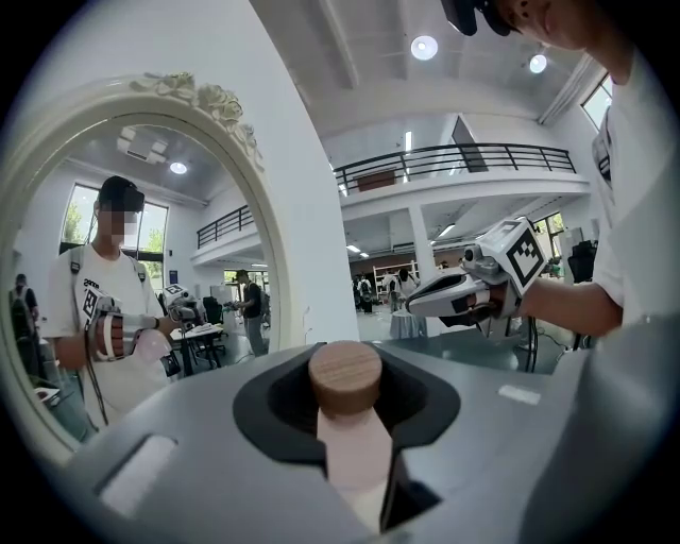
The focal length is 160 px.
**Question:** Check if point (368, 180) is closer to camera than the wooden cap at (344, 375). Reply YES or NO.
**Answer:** NO.

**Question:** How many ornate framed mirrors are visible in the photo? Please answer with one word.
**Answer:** One

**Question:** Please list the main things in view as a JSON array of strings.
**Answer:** ["mirror", "person", "wooden disc", "gripper device", "black-and-white marker", "railing", "ceiling lights", "windows", "chairs"]

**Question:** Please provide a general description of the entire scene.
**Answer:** The photo shows a bright, spacious indoor hall with white walls and an upper level bordered by a dark railing. A person wearing a white shirt and a dark cap has a gripper-like device on the arm and is also reflected in an ornate framed mirror on the left. In the foreground, a round wooden piece rests at the tip of the grey and black device that carries the camera.

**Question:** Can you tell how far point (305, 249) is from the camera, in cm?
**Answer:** 48 cm.

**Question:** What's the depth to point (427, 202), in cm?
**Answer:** 252 cm.

